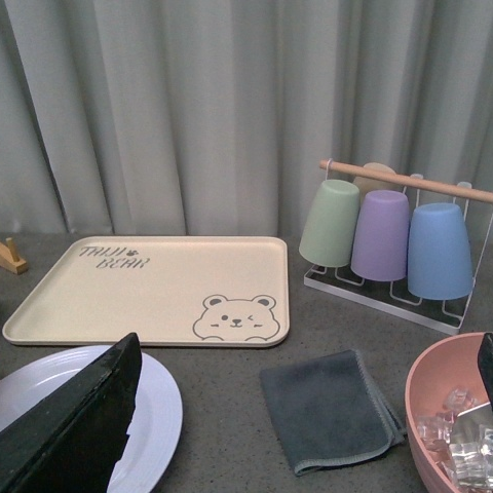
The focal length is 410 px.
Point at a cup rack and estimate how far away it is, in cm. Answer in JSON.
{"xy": [391, 298], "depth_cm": 59.4}
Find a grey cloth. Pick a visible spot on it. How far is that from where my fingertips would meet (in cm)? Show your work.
Where the fingertips would meet: pixel (299, 343), depth ≈ 10.0 cm
Grey cloth: pixel (334, 420), depth ≈ 41.5 cm
Forward = object depth − fingertip depth = 41.5 − 10.0 = 31.5 cm
Right of the fingertips ≈ 6.0 cm
Down from the fingertips ≈ 15.0 cm
Total distance = √(forward² + right² + down²) = √(31.5² + 6.0² + 15.0²) = 35.4 cm
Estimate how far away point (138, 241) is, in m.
0.763
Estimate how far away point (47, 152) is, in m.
0.699
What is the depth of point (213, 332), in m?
0.545
